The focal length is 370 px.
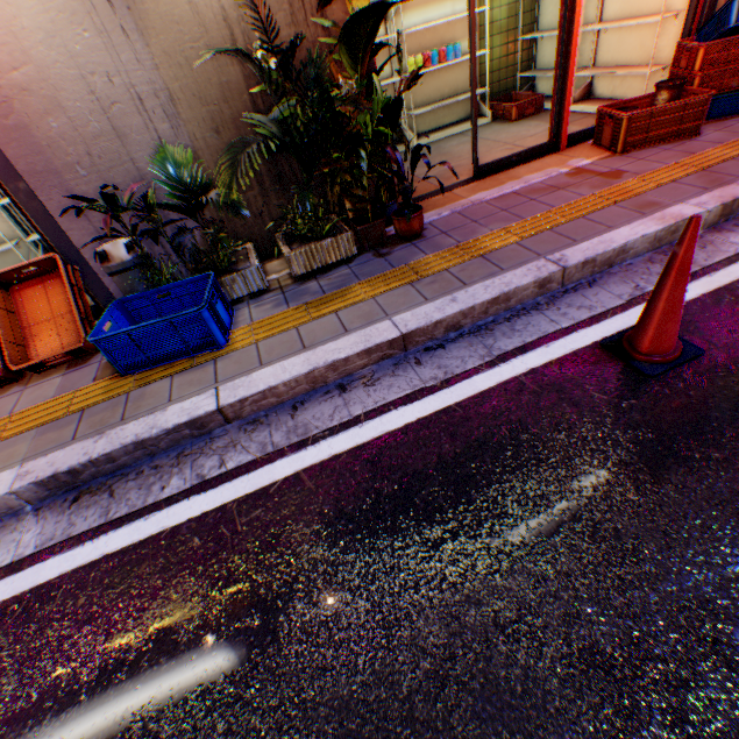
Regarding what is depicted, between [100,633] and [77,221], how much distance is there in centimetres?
342

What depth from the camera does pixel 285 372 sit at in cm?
266

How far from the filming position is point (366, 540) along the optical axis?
187 centimetres

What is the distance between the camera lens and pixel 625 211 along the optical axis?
3316mm

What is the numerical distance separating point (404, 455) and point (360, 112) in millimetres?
3195

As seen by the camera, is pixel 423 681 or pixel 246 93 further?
pixel 246 93

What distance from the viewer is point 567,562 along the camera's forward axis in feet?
5.28

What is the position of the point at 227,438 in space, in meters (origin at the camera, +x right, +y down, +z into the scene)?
(-0.98, 0.48, 2.58)

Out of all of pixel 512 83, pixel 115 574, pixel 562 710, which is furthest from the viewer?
pixel 512 83

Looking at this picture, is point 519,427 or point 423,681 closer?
point 423,681

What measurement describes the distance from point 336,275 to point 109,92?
2.32 meters

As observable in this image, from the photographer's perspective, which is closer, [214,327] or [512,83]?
[214,327]

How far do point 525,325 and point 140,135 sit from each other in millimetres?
3630

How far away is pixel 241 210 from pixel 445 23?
221 inches

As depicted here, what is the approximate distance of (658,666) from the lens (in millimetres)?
1317

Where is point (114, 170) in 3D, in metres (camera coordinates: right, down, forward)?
(-2.28, -1.78, 3.33)

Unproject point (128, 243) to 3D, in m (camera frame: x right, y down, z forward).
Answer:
(-2.19, -1.14, 3.39)

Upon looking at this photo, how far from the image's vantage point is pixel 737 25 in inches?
145

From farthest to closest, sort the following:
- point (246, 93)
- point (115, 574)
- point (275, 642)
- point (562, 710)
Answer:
point (246, 93) → point (115, 574) → point (275, 642) → point (562, 710)

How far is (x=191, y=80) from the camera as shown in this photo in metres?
3.17

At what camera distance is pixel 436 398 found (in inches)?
96.8

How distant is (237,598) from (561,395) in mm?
2091

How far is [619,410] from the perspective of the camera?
2101 millimetres
